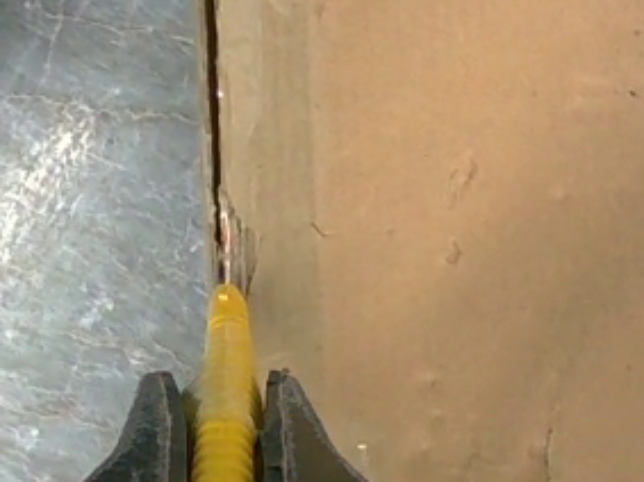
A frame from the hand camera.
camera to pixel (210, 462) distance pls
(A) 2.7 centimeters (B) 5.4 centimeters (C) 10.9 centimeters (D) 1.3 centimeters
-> (C) 10.9 centimeters
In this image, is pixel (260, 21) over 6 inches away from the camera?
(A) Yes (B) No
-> (A) Yes
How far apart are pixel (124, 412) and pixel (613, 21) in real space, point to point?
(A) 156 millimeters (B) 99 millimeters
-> (A) 156 millimeters
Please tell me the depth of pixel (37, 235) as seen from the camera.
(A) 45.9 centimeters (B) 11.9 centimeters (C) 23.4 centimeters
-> (C) 23.4 centimeters
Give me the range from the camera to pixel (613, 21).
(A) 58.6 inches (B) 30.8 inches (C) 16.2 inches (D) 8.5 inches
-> (D) 8.5 inches
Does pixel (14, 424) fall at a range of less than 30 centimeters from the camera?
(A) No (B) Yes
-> (B) Yes
